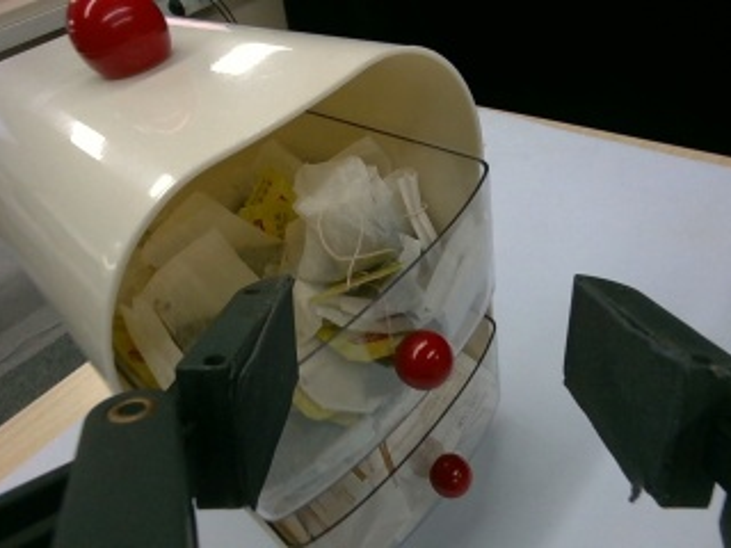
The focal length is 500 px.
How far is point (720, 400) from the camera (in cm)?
6.8
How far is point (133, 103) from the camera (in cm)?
12.3
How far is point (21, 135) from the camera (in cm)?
13.7
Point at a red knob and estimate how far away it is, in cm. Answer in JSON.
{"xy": [451, 473], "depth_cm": 19.6}
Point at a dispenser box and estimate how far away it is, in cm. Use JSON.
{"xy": [355, 122], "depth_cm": 18.4}
